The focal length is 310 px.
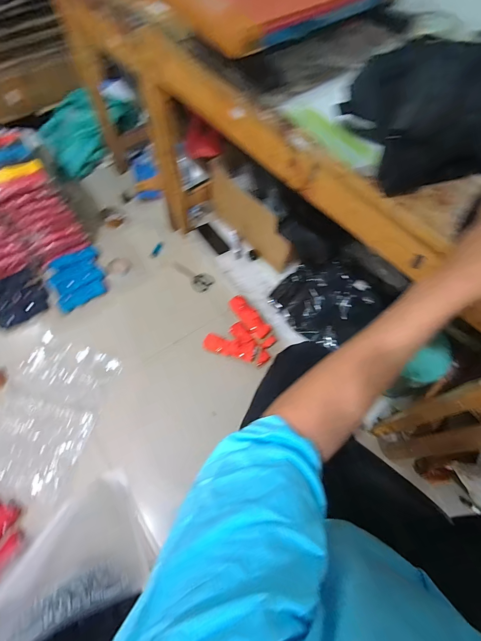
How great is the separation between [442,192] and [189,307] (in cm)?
97.2

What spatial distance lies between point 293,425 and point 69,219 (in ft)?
4.000

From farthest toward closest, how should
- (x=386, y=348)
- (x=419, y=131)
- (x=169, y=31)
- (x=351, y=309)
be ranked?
(x=351, y=309), (x=169, y=31), (x=419, y=131), (x=386, y=348)

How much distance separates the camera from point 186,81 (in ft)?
2.398

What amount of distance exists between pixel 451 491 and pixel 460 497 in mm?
52

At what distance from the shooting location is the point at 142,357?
114.6 centimetres

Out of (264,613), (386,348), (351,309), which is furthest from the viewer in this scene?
(351,309)

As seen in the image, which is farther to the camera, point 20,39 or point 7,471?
point 20,39

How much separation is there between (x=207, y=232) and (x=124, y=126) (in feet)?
2.234

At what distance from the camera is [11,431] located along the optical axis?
100.6 centimetres

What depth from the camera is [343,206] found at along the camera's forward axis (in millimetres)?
597

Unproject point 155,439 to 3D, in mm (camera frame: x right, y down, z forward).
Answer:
(-288, 401, 1064)

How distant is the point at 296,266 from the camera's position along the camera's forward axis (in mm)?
1261

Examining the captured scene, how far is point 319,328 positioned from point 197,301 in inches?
20.08

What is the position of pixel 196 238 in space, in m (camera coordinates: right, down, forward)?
(-0.181, -0.340, 1.302)

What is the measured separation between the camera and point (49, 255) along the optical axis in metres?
1.236

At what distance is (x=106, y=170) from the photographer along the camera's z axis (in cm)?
151.0

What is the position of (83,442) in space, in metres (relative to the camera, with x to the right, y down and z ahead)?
(-0.509, 0.395, 1.022)

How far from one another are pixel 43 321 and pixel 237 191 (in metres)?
0.920

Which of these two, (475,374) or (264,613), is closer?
(264,613)

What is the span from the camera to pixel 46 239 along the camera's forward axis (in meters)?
1.194

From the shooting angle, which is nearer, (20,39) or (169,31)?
(169,31)

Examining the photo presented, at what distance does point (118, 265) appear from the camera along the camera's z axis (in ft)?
4.360
